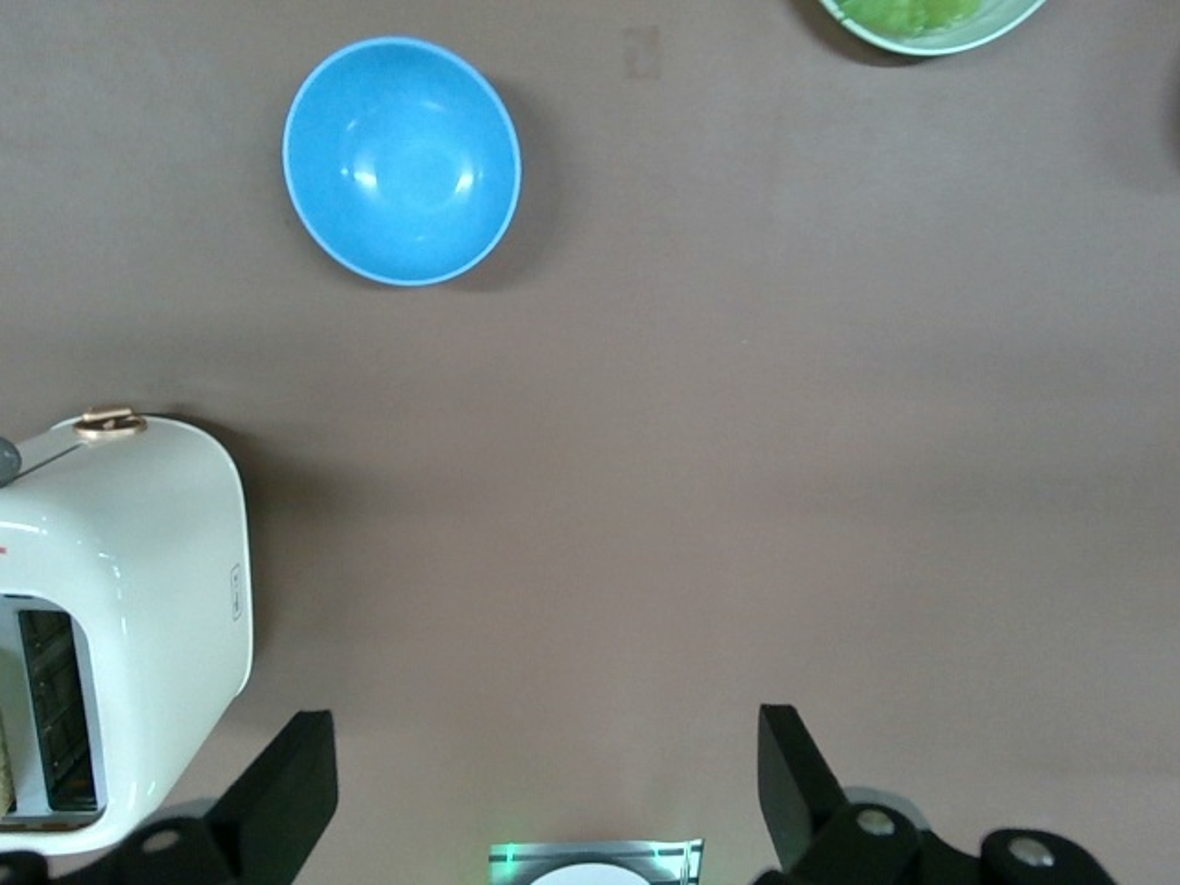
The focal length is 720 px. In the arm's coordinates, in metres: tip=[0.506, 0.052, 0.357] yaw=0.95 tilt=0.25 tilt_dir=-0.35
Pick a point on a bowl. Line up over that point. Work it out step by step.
Bowl: at (399, 137)
Going straight down, the gripper lands at: (545, 375)
Error right in the picture ≈ -0.085 m
Error up in the picture ≈ 0.157 m
Picture right, in the arm's axes = (cos(yaw), sin(yaw)) = (cos(0.95), sin(0.95)) = (0.582, 0.813)
Picture up, in the arm's axes = (-sin(yaw), cos(yaw)) = (-0.813, 0.582)
Move = error right × picture right + error up × picture up = -0.085 × (0.582, 0.813) + 0.157 × (-0.813, 0.582) = (-0.177, 0.022) m
Target = tip + move = (0.506, 0.052) + (-0.177, 0.022) = (0.329, 0.074) m
Distance to move = √((-0.177)² + 0.022²) = 0.178 m
Lined up before moving (within 0.02 m)? 0.178 ≥ 0.02, so no
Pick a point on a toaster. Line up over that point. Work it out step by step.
Toaster: at (124, 554)
Going straight down, the gripper lands at: (545, 375)
Error right in the picture ≈ -0.226 m
Error up in the picture ≈ -0.057 m
Picture right, in the arm's axes = (cos(yaw), sin(yaw)) = (cos(0.95), sin(0.95)) = (0.582, 0.813)
Picture up, in the arm's axes = (-sin(yaw), cos(yaw)) = (-0.813, 0.582)
Move = error right × picture right + error up × picture up = -0.226 × (0.582, 0.813) + (-0.057) × (-0.813, 0.582) = (-0.085, -0.217) m
Target = tip + move = (0.506, 0.052) + (-0.085, -0.217) = (0.421, -0.165) m
Distance to move = √((-0.085)² + (-0.217)²) = 0.233 m
Lined up before moving (within 0.02 m)? 0.233 ≥ 0.02, so no
